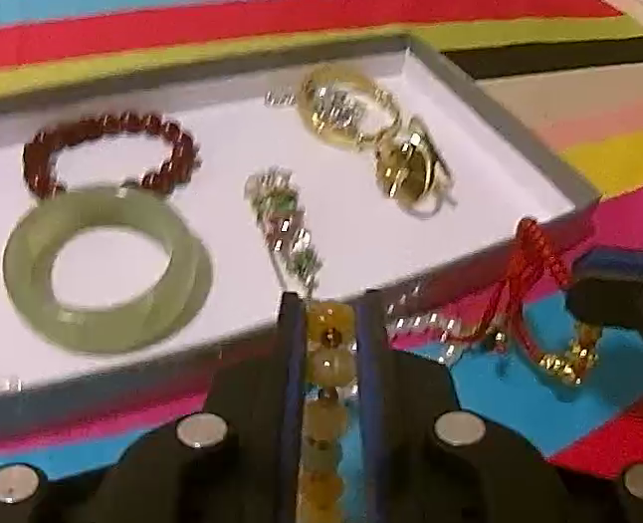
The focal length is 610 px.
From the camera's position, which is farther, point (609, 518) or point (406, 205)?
point (406, 205)

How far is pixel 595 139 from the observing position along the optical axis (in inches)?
14.48

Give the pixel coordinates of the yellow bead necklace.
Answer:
[325, 408]

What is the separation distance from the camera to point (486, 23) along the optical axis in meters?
0.477

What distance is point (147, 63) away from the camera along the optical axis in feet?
1.198

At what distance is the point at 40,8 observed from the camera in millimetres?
406

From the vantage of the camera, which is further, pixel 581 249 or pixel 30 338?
pixel 581 249

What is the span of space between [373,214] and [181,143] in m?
0.101

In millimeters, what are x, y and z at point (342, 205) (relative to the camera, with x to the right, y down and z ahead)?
(10, -26, 290)

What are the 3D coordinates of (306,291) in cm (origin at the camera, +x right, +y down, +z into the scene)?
(-0.6, 1.2, 25.0)

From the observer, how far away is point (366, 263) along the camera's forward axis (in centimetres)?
26.5

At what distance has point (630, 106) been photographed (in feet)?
1.341

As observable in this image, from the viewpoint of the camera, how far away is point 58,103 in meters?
0.287

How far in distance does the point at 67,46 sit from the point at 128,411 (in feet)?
0.910

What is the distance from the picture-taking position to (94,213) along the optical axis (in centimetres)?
25.1

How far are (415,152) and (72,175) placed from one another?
17.0cm

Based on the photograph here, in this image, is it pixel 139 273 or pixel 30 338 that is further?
pixel 139 273

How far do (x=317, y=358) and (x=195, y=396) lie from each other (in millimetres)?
100
